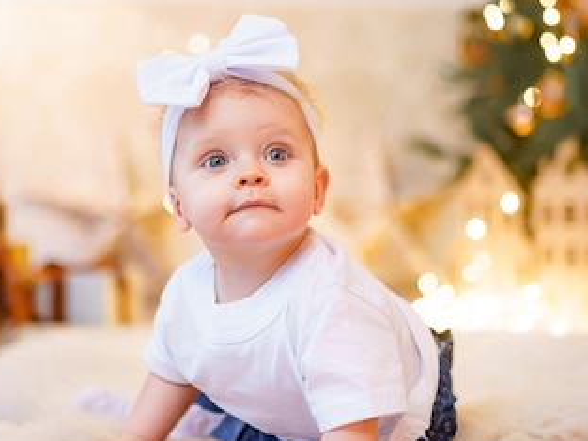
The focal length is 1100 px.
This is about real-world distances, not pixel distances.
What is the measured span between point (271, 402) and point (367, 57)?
7.92 ft

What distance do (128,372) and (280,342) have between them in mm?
721

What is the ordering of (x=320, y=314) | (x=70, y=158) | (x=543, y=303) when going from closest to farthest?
(x=320, y=314), (x=543, y=303), (x=70, y=158)

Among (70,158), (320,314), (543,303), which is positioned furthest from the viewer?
(70,158)

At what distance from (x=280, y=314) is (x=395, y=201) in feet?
7.45

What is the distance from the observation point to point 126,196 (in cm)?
316

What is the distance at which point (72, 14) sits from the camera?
3298 millimetres

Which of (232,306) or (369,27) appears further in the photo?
(369,27)

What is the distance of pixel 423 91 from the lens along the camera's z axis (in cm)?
340

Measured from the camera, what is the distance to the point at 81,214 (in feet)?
10.4

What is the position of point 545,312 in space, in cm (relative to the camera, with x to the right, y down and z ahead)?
(61, 22, 266)

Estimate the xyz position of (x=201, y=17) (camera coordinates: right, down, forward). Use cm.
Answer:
(-28, -62, 335)

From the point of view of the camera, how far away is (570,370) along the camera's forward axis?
5.68 ft

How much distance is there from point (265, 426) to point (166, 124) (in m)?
0.33

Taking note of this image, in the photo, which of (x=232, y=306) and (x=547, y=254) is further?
(x=547, y=254)

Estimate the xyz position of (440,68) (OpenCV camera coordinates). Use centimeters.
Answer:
(45, -47, 337)

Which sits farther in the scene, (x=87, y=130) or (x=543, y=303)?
(x=87, y=130)

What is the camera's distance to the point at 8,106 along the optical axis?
3219 millimetres

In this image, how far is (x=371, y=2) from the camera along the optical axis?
351 centimetres

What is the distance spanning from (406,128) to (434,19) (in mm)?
372

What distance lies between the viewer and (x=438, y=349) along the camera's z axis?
1.21m

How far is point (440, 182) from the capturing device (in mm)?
3343

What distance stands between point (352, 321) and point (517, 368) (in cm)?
82
